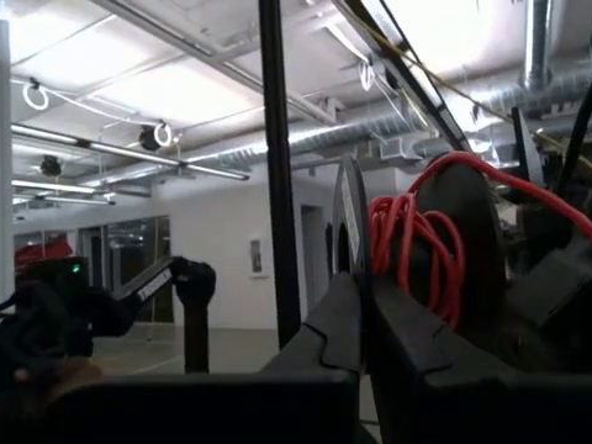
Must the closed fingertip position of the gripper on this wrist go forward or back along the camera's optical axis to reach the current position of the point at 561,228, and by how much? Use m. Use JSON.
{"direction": "forward", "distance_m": 0.135}

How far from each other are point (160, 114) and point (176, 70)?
35.63 inches

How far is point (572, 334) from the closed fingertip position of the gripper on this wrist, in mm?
146

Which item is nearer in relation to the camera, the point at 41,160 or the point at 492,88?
the point at 492,88

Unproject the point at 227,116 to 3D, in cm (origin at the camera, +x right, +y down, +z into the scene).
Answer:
(-79.8, -124.5, 480.5)

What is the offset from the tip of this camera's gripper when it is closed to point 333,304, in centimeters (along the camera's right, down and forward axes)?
(-1.0, -0.2, -2.5)

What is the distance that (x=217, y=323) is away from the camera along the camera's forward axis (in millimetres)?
5645

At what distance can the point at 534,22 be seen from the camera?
2912 millimetres

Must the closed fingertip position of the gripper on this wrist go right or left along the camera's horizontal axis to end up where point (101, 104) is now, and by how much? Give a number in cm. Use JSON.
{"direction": "left", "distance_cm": 203.0}

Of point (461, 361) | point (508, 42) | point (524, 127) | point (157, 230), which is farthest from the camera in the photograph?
point (157, 230)

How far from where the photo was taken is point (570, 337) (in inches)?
7.32

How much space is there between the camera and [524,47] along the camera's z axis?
3.49 metres

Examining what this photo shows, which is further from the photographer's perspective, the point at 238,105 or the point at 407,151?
the point at 407,151

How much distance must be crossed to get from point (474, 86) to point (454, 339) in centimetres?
437.5

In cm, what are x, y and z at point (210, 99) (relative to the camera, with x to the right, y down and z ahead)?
(-91.6, -132.4, 440.0)

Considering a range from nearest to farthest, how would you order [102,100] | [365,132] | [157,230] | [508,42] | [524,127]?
[524,127] < [508,42] < [102,100] < [365,132] < [157,230]

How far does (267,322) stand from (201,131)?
2669 mm

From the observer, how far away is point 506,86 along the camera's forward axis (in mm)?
3780

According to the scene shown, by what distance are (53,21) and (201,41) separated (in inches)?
41.46

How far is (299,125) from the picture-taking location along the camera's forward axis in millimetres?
4823

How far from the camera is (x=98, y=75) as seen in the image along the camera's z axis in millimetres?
3776

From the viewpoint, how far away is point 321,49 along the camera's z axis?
3.58 m

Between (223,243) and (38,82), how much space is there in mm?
2854

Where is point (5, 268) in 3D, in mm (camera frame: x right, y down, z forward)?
(-1643, 263, 2373)

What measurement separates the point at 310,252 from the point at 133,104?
2962 millimetres

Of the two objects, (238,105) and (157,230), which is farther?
(157,230)

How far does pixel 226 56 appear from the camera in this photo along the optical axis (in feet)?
11.23
